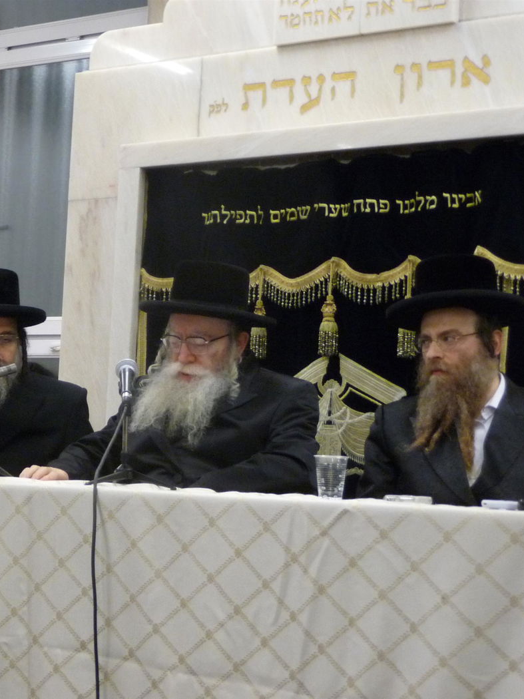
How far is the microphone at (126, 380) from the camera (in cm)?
353.0
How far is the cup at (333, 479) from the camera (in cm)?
331.0
